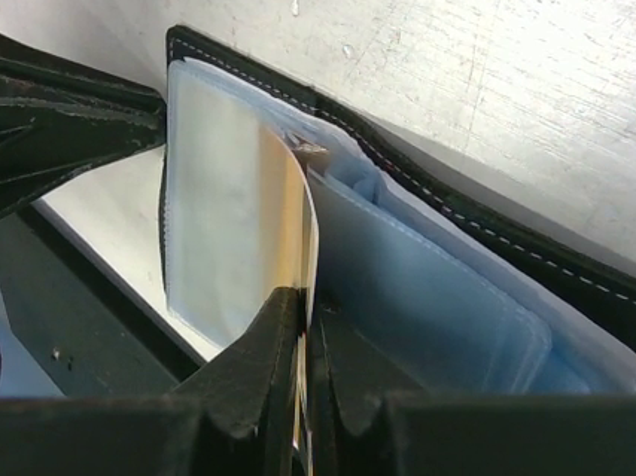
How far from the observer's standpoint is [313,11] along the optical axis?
129 mm

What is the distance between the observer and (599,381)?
0.110 metres

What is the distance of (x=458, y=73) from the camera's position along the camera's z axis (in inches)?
4.39

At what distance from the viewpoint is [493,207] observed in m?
0.118

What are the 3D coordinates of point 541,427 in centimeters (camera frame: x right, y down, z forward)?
(1.2, 1.1, 3.3)

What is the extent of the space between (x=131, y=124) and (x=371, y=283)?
8.4cm

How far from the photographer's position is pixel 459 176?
12.0 centimetres

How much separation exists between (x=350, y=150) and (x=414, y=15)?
35 mm

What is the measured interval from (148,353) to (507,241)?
206mm

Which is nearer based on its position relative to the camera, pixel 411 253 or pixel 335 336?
pixel 335 336

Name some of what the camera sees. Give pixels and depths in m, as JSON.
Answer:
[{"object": "open card holder", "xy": [618, 304], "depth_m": 0.106}]

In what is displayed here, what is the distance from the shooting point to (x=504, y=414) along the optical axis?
33 mm

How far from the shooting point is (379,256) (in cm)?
13.9

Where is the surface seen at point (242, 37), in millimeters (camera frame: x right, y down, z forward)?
(-19, -51, 148)

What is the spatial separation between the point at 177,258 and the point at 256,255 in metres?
0.041

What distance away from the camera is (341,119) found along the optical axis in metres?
0.135

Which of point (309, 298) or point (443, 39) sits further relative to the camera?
point (309, 298)

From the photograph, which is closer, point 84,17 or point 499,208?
point 499,208
